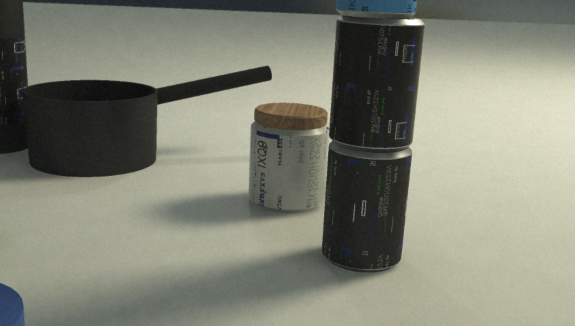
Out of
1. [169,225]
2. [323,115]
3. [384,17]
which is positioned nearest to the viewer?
[384,17]

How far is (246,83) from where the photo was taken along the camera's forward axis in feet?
3.04

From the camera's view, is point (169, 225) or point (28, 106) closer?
point (169, 225)

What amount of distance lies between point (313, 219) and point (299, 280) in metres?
0.15

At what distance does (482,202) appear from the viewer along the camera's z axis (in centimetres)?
77.9

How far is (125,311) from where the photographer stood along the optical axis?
48.8 cm

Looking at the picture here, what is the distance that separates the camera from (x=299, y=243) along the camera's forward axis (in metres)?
0.63

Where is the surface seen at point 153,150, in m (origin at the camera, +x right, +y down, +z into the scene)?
(-0.179, -0.017, 0.866)

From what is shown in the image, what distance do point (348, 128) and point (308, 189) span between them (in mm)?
173

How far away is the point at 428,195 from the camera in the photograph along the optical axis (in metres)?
0.80

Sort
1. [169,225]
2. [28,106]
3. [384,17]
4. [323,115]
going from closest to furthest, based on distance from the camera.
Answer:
[384,17]
[169,225]
[323,115]
[28,106]

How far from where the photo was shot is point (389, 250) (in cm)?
57.1

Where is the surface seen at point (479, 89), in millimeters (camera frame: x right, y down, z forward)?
(492, -187, 1661)

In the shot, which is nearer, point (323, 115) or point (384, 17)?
point (384, 17)

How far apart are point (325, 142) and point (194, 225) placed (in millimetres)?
169

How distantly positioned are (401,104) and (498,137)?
0.66 meters

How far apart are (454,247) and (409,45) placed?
0.731 feet

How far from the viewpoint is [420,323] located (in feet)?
1.61

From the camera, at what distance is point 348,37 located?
1.737ft

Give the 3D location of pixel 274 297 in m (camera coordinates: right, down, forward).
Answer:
(-0.010, 0.108, 0.522)

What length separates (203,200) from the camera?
74.0cm

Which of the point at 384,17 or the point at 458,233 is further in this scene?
the point at 458,233

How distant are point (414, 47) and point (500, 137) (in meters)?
0.66
